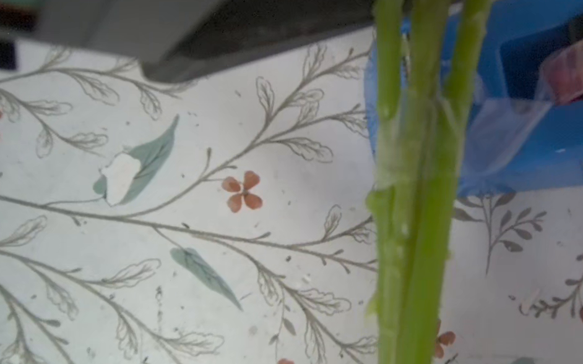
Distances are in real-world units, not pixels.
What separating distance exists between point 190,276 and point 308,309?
0.041m

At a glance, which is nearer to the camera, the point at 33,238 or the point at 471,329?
the point at 471,329

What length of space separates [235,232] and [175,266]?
2.2 cm

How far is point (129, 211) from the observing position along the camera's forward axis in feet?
0.518

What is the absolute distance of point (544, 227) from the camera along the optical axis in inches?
5.48

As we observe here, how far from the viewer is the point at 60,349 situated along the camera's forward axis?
0.152 meters

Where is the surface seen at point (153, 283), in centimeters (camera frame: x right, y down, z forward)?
(-4.4, 3.2, 15.2)

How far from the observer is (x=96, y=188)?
0.527ft

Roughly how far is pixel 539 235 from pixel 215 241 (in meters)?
0.118

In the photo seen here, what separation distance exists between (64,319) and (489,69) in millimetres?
155

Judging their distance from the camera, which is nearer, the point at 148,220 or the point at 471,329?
the point at 471,329

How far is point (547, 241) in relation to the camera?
138mm

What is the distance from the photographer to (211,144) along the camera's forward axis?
0.523 ft

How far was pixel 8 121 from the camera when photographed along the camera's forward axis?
168 mm

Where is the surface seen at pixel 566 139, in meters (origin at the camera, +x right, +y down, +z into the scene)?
(0.077, -0.012, 0.103)

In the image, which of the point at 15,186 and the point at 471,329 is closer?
the point at 471,329

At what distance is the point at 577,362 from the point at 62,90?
20.4cm

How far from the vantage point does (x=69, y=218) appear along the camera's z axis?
0.524 ft

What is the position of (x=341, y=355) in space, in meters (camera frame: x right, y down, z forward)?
(0.018, 0.056, 0.140)

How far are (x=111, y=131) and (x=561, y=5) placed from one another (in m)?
0.153

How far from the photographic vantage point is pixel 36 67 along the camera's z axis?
17.1 centimetres
